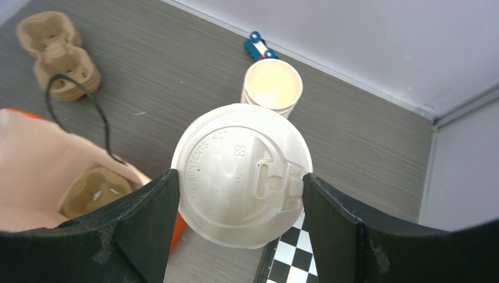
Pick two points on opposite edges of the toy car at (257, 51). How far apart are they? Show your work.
Physical span ≈ 4.6 cm
Edges: (251, 57), (265, 45)
Span in the image = √((265 − 251)² + (57 − 45)²) = 18 px
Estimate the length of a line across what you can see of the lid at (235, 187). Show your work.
Physical span ≈ 8.4 cm
Edges: (222, 244), (256, 106)
Span in the image = √((256 − 222)² + (244 − 106)²) = 142 px
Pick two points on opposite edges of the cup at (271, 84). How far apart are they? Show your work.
Physical span ≈ 8.9 cm
Edges: (244, 76), (300, 94)
Span in the image = √((300 − 244)² + (94 − 76)²) = 59 px
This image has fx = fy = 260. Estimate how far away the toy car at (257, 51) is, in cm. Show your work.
Distance from the camera = focal length × physical span / span in the image = 260 × 4.6 / 18 = 66.4 cm
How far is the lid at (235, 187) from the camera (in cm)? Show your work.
Distance from the camera = focal length × physical span / span in the image = 260 × 8.4 / 142 = 15.4 cm
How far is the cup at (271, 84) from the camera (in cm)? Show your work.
Distance from the camera = focal length × physical span / span in the image = 260 × 8.9 / 59 = 39.2 cm
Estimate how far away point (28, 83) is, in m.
0.58
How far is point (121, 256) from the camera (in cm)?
7.6
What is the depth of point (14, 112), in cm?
28.2
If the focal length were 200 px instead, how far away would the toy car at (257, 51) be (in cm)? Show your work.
Distance from the camera = focal length × physical span / span in the image = 200 × 4.6 / 18 = 51.1 cm
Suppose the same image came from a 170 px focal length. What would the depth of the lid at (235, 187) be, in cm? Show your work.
Distance from the camera = focal length × physical span / span in the image = 170 × 8.4 / 142 = 10.1 cm
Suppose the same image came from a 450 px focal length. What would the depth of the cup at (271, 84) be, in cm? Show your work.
Distance from the camera = focal length × physical span / span in the image = 450 × 8.9 / 59 = 67.9 cm
